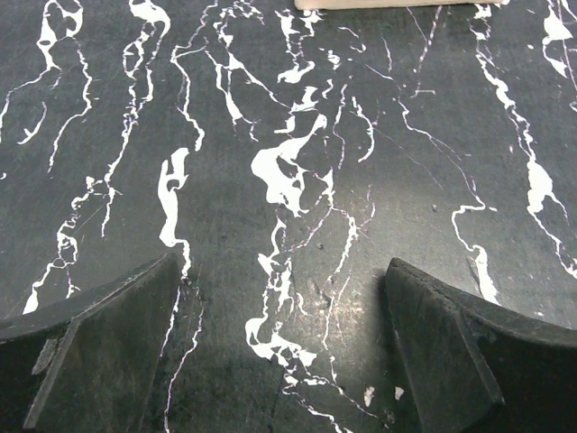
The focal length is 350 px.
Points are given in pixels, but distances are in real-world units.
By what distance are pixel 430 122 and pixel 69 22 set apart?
0.223 m

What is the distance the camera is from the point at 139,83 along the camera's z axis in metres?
0.197

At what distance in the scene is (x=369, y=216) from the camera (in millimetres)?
165

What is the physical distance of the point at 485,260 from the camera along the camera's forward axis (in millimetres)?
156

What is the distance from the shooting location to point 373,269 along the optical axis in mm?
156

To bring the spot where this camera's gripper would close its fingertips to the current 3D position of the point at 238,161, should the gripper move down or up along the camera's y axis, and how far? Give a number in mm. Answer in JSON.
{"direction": "up", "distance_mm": 48}

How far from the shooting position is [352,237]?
0.529 feet

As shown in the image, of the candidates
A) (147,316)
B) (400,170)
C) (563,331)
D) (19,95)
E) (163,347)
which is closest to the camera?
(563,331)

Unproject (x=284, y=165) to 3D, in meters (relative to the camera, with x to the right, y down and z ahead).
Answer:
(0.001, -0.027, 0.176)

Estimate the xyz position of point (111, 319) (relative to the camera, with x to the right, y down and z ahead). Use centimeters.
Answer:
(-4.4, 2.6, 9.1)

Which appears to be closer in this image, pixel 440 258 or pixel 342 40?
pixel 440 258

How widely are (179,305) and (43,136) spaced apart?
0.120 metres

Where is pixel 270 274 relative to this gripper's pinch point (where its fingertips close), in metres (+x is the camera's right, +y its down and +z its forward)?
(-0.003, 0.006, 0.007)

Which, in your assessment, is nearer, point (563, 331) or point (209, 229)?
point (563, 331)

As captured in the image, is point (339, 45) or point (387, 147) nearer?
point (387, 147)

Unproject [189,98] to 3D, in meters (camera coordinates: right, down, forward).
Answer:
(-0.050, -0.066, 0.192)

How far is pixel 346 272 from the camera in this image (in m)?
0.155

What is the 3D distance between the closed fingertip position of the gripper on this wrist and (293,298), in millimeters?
17

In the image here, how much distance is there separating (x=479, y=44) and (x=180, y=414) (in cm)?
24.4

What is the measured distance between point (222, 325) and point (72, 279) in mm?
71

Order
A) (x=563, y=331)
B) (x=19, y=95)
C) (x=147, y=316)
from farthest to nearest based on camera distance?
(x=19, y=95)
(x=147, y=316)
(x=563, y=331)

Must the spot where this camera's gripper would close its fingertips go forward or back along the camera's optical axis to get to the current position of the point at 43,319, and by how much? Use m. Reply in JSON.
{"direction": "back", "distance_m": 0.071}

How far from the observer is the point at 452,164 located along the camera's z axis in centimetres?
17.4

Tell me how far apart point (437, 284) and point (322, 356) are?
5.9cm

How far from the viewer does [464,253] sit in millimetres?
157

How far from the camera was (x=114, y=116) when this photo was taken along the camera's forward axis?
18.9cm

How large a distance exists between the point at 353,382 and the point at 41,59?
241mm
